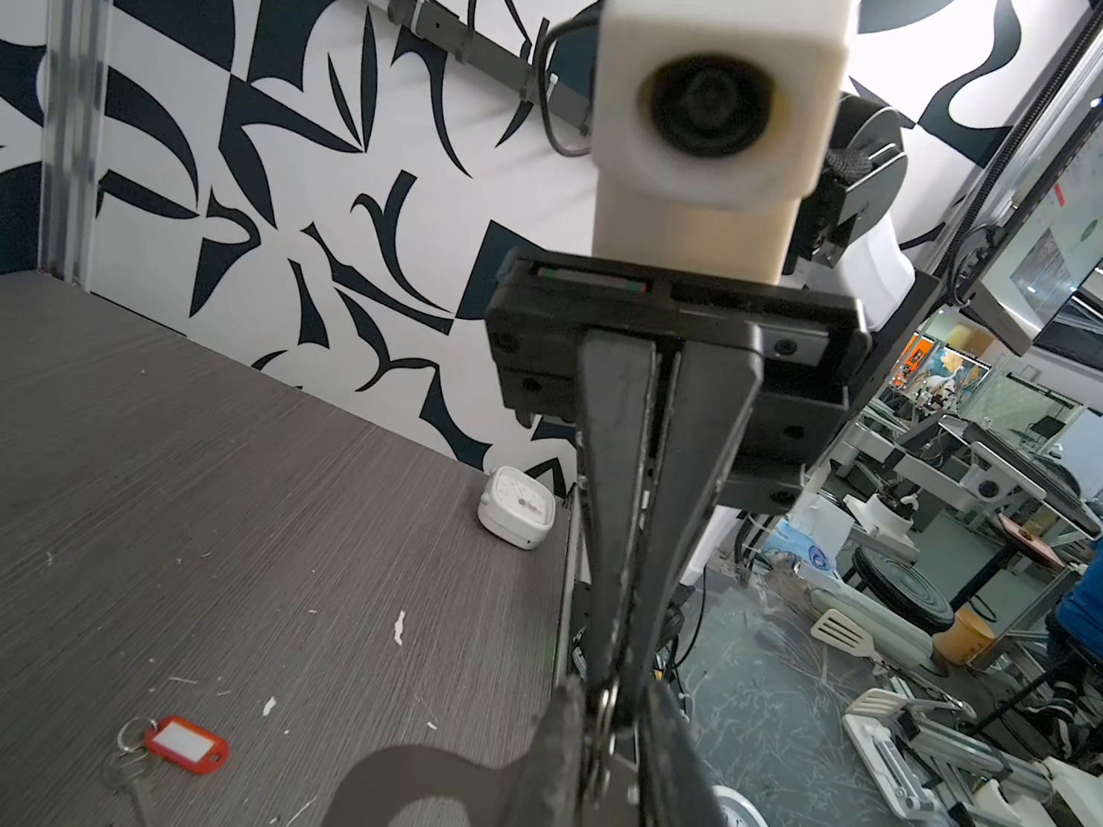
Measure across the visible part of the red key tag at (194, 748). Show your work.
Actual size ≈ 4.5 cm
Edge pixels: (156, 729), (223, 763)
Size in the image = √((223 − 156)² + (763 − 729)²) = 75 px
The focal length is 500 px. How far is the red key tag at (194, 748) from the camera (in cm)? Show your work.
Distance = focal length × actual size ÷ size in the image = 500 × 4.5 ÷ 75 = 30.0 cm
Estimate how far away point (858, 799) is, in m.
0.536
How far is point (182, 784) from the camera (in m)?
0.298
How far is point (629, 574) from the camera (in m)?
0.104
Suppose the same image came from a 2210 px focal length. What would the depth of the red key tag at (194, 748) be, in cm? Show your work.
Distance = focal length × actual size ÷ size in the image = 2210 × 4.5 ÷ 75 = 132.6 cm
